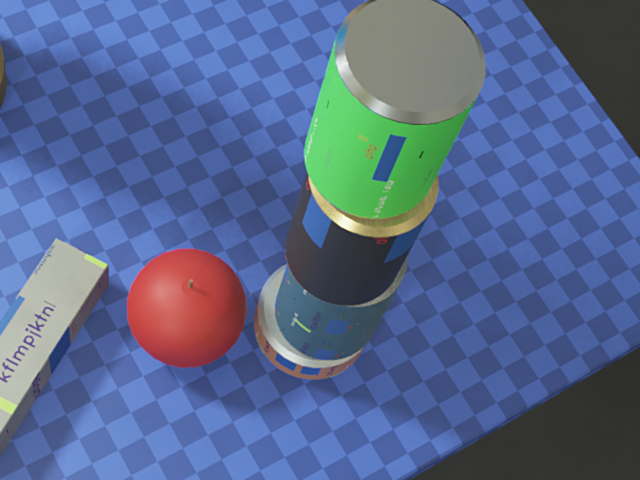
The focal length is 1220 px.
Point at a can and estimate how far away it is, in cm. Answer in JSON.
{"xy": [392, 105], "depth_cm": 56.5}
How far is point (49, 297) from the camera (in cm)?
84.5
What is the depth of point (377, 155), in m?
0.598
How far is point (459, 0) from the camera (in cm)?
105.6
